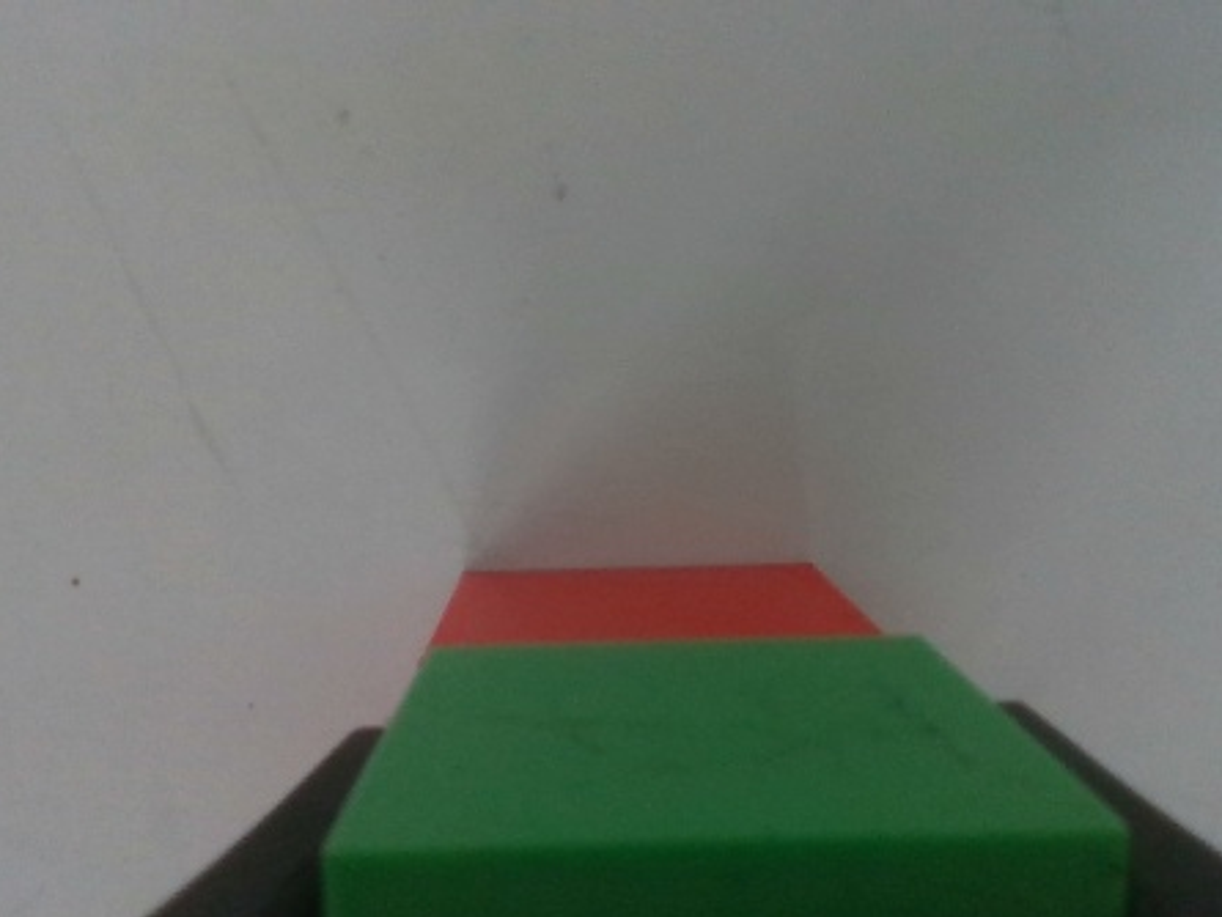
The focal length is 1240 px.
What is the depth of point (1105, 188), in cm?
16.7
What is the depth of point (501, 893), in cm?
7.7
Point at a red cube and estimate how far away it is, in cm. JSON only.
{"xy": [643, 602], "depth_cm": 15.9}
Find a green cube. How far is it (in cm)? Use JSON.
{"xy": [720, 811], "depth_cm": 8.2}
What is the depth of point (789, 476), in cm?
17.3
